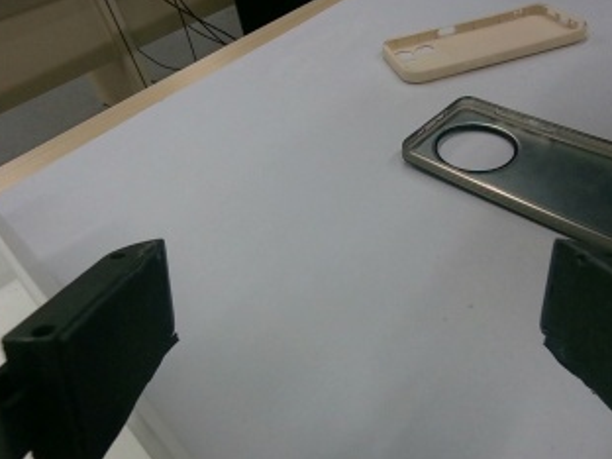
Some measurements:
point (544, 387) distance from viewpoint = 16.8 centimeters.
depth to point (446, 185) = 26.5 centimeters.
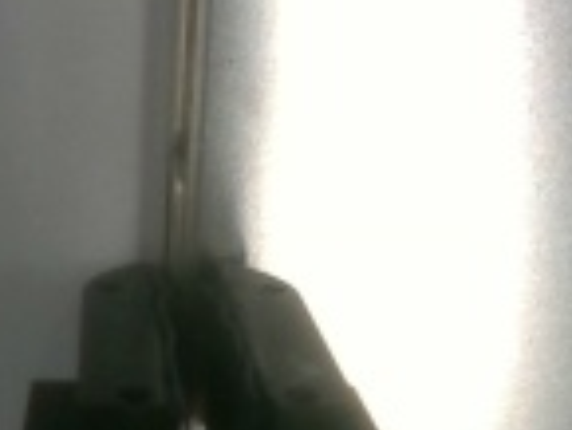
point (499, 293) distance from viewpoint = 12.3 centimeters.
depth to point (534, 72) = 11.6 centimeters.
